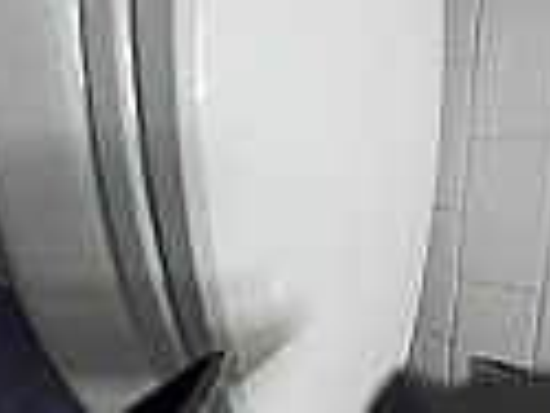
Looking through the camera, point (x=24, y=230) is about 15 cm away.
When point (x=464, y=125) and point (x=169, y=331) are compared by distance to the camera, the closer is point (x=169, y=331).
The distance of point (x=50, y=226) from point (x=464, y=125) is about 42 cm.
